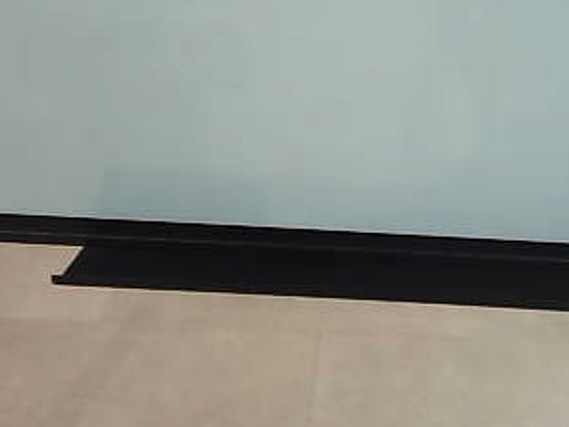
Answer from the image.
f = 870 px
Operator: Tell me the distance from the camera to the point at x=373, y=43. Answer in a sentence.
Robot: By my estimate, the point at x=373, y=43 is 0.624 m from the camera.
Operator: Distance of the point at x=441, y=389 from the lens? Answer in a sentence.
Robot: The z-distance from the camera to the point at x=441, y=389 is 0.612 m.
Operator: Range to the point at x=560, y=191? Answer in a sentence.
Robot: Looking through the camera, the point at x=560, y=191 is about 0.681 m away.
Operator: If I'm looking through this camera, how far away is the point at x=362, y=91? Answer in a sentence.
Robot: In this image, the depth of the point at x=362, y=91 is roughly 0.650 m.
